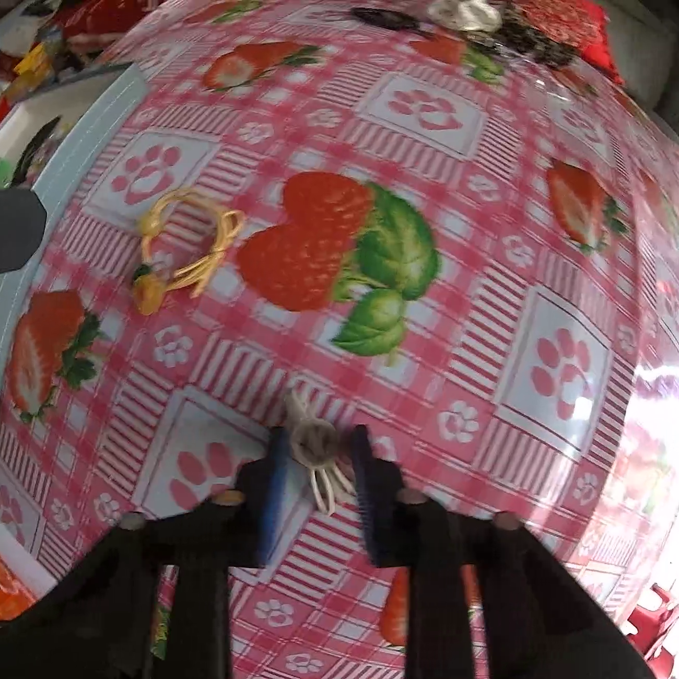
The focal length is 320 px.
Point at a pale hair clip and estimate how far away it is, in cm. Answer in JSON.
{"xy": [315, 439], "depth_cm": 12.5}
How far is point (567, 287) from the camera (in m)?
0.13
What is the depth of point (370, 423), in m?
0.13
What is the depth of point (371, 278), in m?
0.14
